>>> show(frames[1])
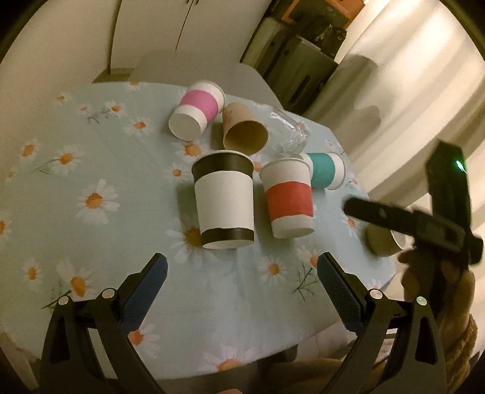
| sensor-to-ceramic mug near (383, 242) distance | 29 cm |
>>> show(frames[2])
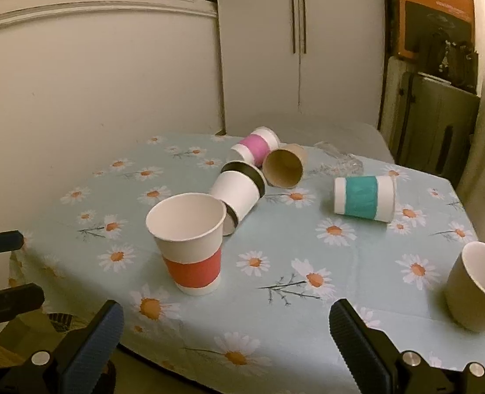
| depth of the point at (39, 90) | 59 cm |
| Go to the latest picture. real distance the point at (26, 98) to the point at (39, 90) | 5 cm |
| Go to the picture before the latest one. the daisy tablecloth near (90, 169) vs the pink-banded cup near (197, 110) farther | the pink-banded cup |
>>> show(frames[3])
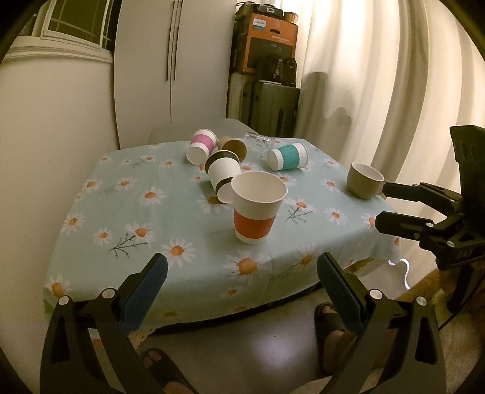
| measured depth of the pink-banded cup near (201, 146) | 44 cm |
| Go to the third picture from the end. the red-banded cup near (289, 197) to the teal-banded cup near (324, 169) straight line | 12 cm |
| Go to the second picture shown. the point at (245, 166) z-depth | 38 cm |
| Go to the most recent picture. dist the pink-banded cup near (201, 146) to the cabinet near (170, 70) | 128 cm |
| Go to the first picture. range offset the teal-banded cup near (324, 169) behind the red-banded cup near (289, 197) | 7 cm |
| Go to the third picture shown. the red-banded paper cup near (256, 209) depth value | 22 cm |
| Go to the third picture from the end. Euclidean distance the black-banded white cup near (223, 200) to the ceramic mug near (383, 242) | 33 cm |
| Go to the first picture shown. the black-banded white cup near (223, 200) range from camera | 18 cm |
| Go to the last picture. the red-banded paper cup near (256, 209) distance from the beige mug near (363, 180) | 32 cm |
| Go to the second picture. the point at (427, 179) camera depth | 50 cm |
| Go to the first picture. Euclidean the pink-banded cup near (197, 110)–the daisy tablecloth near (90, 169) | 17 cm |
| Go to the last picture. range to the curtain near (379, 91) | 64 cm |
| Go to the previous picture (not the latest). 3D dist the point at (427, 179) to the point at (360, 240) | 32 cm |
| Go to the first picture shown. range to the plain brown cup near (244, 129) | 29 cm |
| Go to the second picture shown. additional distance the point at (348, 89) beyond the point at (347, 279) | 114 cm |
